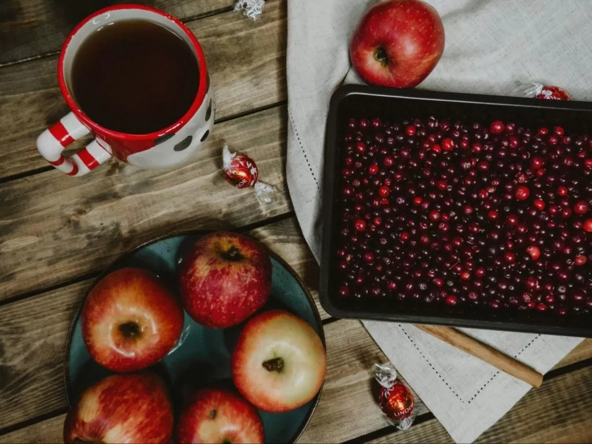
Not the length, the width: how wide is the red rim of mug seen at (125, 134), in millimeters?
94 mm
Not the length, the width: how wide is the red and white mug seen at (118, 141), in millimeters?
108 mm
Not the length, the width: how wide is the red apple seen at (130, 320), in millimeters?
74 mm
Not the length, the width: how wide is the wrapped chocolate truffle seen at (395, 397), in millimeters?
27 mm
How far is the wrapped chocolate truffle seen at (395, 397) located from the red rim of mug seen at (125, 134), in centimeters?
28.8 cm
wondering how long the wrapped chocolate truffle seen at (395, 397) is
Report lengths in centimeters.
5.5 cm
